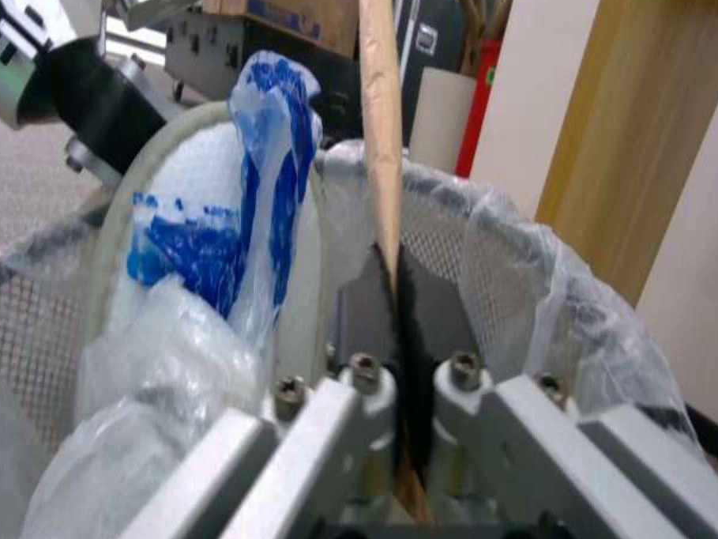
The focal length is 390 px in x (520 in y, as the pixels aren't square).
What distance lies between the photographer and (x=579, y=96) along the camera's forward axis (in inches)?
14.70

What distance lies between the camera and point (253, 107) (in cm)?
13.6

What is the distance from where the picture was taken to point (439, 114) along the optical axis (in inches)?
61.85

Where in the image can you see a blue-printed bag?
(235, 228)

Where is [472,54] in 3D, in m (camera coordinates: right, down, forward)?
(0.471, -0.673, 1.600)

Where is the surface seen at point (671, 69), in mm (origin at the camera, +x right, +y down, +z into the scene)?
(345, -166, 424)

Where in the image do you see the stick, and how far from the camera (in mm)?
(381, 133), 146 mm

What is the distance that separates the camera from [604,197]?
419 mm

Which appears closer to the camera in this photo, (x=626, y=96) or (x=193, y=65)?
(x=626, y=96)

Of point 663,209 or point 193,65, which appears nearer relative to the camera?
point 663,209

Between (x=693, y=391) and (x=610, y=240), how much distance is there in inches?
22.67

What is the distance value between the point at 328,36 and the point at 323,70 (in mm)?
124

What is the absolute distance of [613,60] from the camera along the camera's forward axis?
349mm

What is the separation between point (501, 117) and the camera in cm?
114.1

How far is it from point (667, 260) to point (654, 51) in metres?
0.625

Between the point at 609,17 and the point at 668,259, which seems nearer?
the point at 609,17

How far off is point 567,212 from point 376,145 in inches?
12.35

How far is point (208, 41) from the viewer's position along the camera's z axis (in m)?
1.948

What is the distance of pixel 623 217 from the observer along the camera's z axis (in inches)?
18.77
